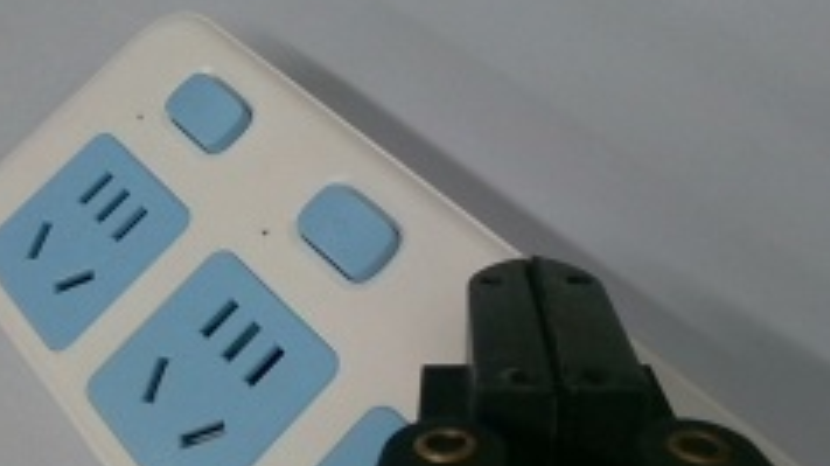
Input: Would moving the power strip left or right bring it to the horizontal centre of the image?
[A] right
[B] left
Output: A
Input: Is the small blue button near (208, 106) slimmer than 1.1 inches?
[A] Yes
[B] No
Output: A
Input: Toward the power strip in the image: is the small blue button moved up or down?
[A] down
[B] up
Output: A
